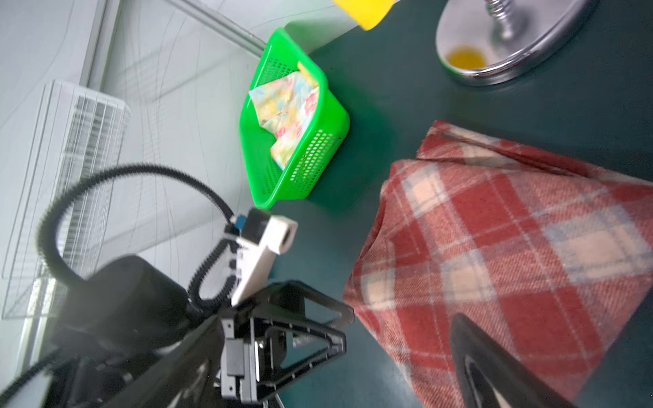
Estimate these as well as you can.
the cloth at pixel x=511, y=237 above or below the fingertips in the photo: above
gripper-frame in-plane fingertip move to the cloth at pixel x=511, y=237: right by 16.4 cm, down by 3.2 cm
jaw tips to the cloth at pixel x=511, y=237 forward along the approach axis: 11.1 cm
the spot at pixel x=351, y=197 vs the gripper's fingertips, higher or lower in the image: higher
